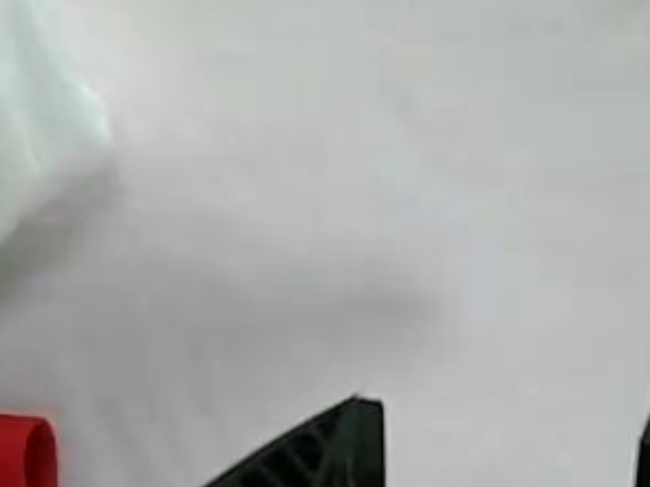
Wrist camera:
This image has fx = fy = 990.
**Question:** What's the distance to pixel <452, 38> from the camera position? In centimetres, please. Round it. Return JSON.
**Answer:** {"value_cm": 16}

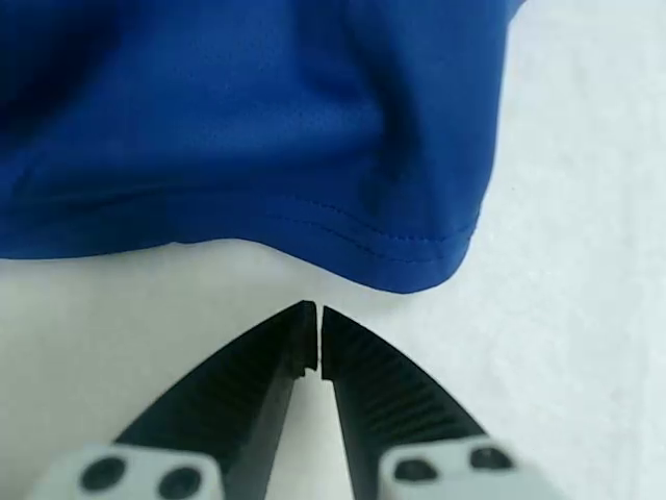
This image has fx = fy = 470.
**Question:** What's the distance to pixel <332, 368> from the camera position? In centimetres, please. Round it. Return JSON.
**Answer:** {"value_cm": 11}

